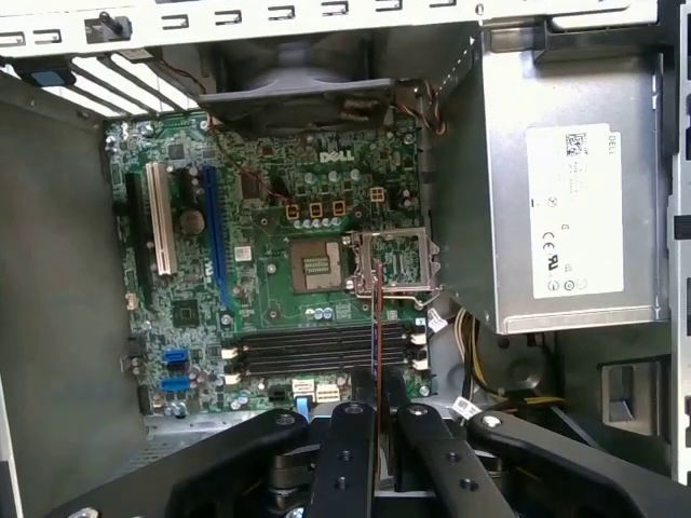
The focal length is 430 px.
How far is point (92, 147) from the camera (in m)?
0.325
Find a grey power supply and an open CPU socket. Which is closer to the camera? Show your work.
Grey power supply: at (561, 183), depth ≈ 19.5 cm
Open CPU socket: at (319, 264), depth ≈ 34.3 cm
Compare the depths: 19.5 < 34.3
Answer: grey power supply
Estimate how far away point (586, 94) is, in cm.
19.1
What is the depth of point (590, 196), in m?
0.196
